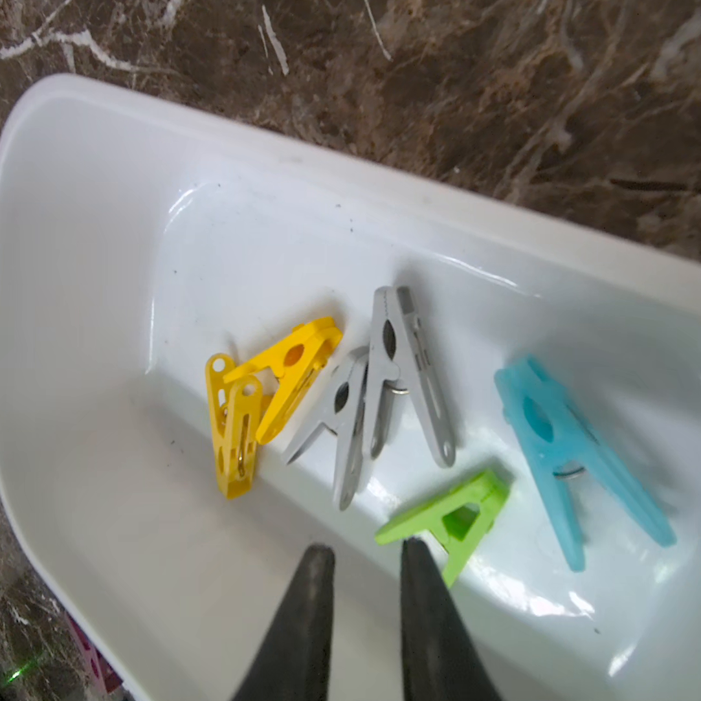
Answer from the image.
side offset the green peg: right: 3.0 cm
the green peg camera range: 13.9 cm
the blue clothespin height off gripper centerline, wrist view: up: 0.7 cm
the blue clothespin z distance from camera: 11.6 cm
the blue clothespin L/R: right
